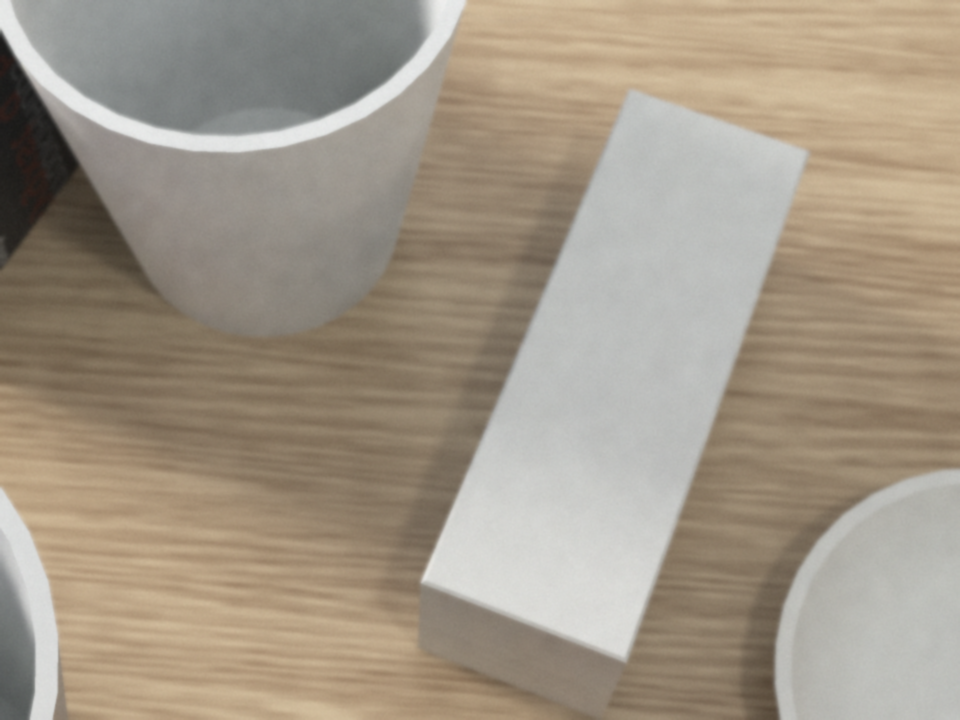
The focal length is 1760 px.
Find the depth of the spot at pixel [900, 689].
About 34.4 centimeters.
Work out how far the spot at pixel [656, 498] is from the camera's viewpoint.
About 31.7 centimeters.
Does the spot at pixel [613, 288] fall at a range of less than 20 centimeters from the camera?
Nope.
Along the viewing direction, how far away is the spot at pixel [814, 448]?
About 37.0 centimeters.
